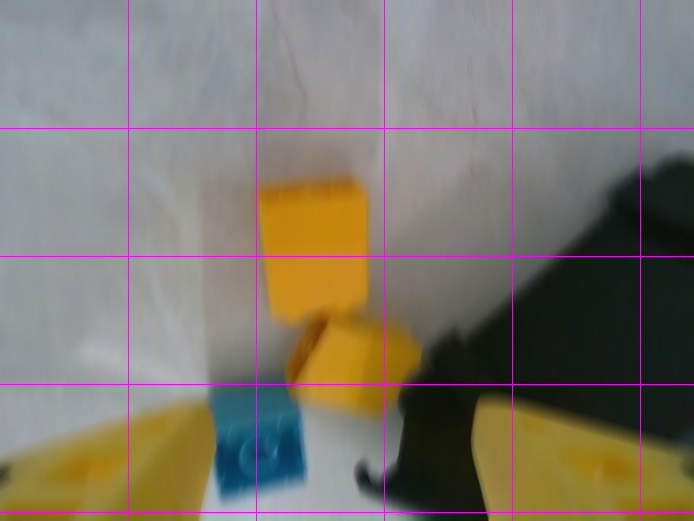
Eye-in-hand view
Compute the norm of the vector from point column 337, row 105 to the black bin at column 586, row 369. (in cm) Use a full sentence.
In the real scene, point column 337, row 105 and the black bin at column 586, row 369 are separated by 11.2cm, point to point.
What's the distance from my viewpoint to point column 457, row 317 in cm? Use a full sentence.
The range from the camera to point column 457, row 317 is 17.0cm.
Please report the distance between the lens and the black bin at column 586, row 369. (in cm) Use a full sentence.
The estimated depth of the black bin at column 586, row 369 from the camera is 13.4cm.
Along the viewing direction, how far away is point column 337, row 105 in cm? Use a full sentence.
From where the picture was taken, point column 337, row 105 is about 12.5cm away.
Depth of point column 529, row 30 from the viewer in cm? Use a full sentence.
Measured from the camera, point column 529, row 30 is 12.9cm away.
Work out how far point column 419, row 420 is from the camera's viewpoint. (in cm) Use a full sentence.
The picture puts point column 419, row 420 at a depth of 16.3cm.
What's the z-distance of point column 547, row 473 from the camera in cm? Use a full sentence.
The distance between the lens and point column 547, row 473 is 6.2cm.
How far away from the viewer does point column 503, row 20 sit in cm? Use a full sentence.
The range from the camera to point column 503, row 20 is 12.6cm.
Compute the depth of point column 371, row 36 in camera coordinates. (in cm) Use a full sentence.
Point column 371, row 36 appears at a camera distance of 11.9cm.
